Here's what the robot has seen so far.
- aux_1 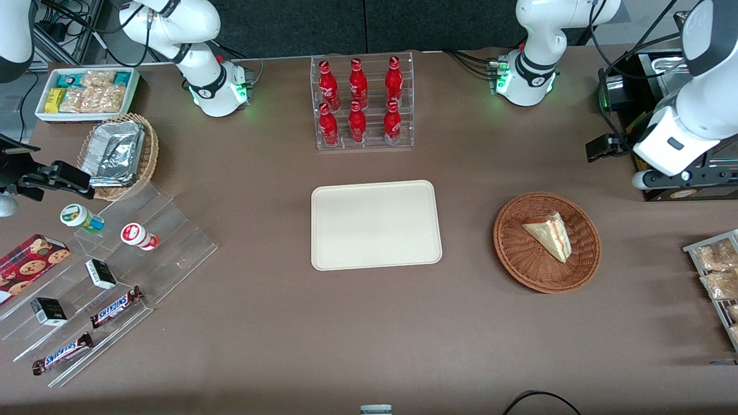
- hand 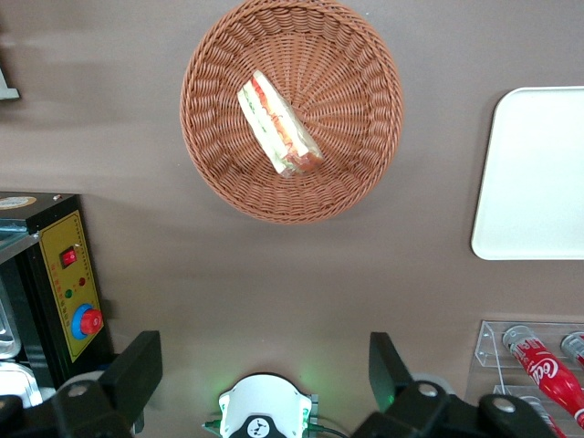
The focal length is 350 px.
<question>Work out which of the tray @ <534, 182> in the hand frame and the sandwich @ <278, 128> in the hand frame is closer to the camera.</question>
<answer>The sandwich.</answer>
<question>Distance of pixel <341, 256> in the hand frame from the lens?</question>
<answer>601 mm.</answer>
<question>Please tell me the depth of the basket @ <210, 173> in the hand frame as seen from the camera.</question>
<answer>503 mm.</answer>
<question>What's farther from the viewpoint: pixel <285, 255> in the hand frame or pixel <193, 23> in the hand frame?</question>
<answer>Pixel <285, 255> in the hand frame.</answer>
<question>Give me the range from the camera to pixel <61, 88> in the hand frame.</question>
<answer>516 mm.</answer>
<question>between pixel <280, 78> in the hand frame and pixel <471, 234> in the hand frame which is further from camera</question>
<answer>Pixel <471, 234> in the hand frame.</answer>
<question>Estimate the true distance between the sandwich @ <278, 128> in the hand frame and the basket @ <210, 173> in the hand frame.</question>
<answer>134 mm.</answer>
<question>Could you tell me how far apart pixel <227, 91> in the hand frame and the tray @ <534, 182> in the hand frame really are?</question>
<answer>480 mm.</answer>
